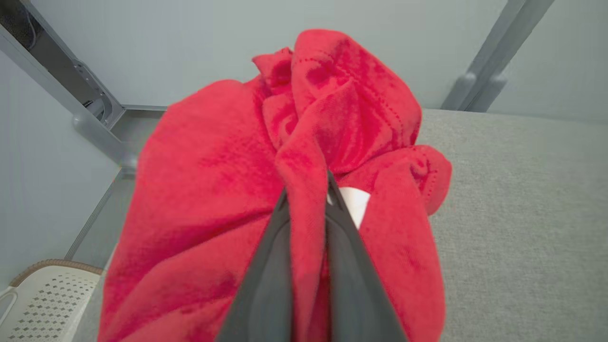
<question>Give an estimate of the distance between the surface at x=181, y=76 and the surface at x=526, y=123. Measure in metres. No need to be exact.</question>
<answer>I'd say 0.70 metres.</answer>
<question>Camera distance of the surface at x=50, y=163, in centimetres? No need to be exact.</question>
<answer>I'd say 40 centimetres.</answer>
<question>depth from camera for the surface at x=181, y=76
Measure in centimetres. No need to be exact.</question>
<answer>It's 60 centimetres away.</answer>
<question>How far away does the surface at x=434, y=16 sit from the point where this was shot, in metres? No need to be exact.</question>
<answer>It's 0.41 metres away.</answer>
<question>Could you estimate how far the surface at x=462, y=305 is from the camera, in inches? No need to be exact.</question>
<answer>About 6 inches.</answer>
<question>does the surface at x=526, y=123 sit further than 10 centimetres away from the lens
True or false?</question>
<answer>true</answer>
